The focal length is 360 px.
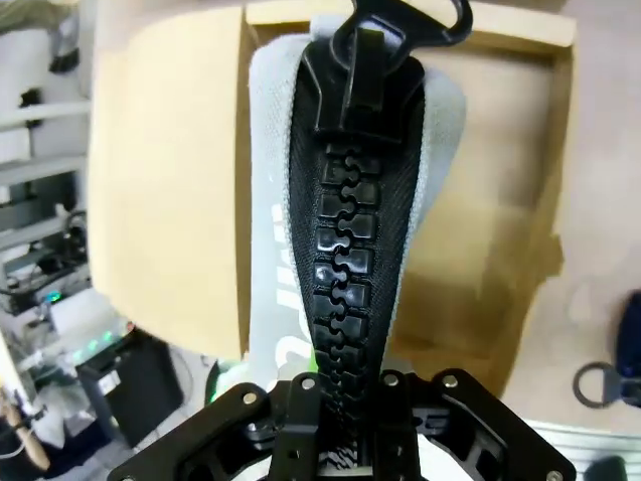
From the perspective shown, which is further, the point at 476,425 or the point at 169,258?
the point at 169,258

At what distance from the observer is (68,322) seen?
1.75 metres

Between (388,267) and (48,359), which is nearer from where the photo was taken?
(388,267)

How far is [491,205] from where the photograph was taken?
0.789ft

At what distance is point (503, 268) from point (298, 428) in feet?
0.71

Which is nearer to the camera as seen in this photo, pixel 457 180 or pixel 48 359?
pixel 457 180

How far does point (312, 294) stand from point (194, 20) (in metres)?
0.20

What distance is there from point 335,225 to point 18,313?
2085 mm

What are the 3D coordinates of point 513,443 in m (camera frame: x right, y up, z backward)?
(0.052, -0.055, -0.078)

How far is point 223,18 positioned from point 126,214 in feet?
0.57

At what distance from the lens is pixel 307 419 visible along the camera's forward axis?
0.09 metres

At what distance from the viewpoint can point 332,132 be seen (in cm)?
8.3

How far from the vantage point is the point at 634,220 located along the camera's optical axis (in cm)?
19.7

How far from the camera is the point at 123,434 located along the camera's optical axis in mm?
1617

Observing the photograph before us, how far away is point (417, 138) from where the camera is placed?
0.280ft

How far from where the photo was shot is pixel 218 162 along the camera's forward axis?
219 millimetres

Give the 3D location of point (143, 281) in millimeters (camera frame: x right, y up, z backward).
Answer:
(-147, -33, -278)

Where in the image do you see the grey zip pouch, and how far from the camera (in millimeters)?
(352, 231), 85 millimeters
